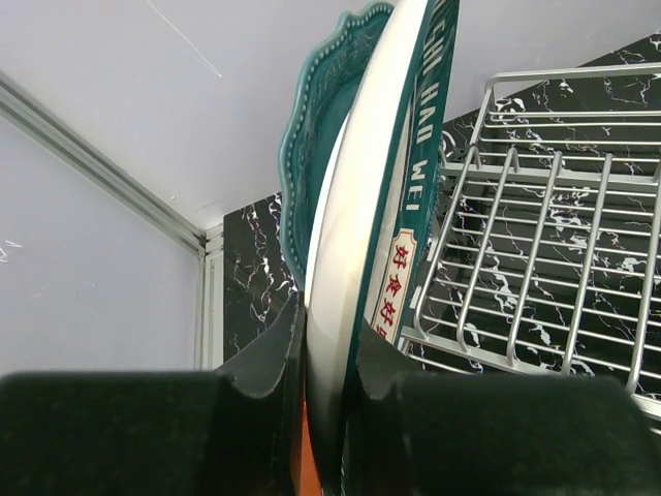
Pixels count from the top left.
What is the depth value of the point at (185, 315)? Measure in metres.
Maybe 0.675 metres.
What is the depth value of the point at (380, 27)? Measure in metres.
Maybe 0.217 metres.
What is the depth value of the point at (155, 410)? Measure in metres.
Maybe 0.032 metres.
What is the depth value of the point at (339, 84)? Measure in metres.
Maybe 0.209 metres.
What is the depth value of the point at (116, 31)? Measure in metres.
Maybe 0.452 metres.
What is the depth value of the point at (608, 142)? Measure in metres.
Maybe 0.510 metres.
